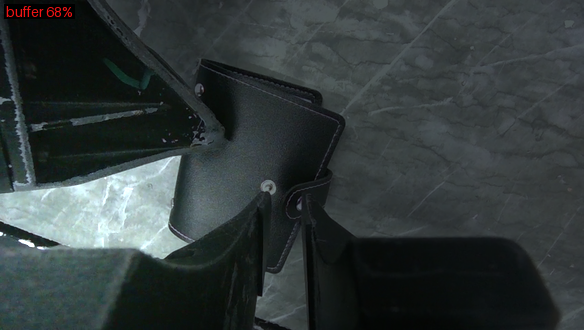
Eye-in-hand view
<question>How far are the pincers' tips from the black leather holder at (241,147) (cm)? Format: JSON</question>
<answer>{"value_cm": 4.0}</answer>
